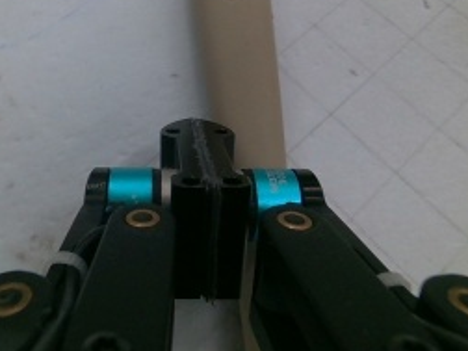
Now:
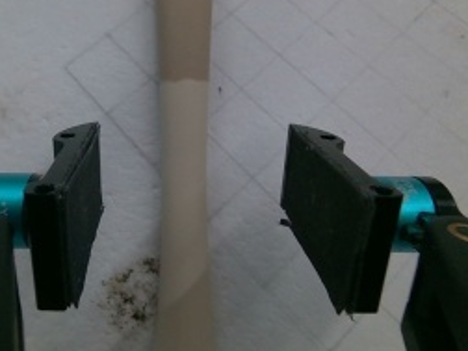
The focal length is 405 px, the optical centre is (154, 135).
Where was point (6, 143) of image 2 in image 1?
hidden
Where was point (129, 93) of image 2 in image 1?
hidden
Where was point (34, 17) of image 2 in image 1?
[86, 112]
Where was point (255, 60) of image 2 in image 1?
[366, 179]
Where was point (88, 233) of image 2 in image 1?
on the gripper
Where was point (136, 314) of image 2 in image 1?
out of view
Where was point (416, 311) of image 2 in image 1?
on the gripper
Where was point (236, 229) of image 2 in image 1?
out of view
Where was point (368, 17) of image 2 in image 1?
out of view
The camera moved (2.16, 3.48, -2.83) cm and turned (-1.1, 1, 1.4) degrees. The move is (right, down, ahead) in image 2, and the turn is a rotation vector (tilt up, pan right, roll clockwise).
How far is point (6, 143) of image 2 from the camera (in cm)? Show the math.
Match in image 1: hidden, so can't triangulate
Depth by eye ≈ 13.2 cm
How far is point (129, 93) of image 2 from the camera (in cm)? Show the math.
Match in image 1: hidden, so can't triangulate
Depth by eye ≈ 13.7 cm
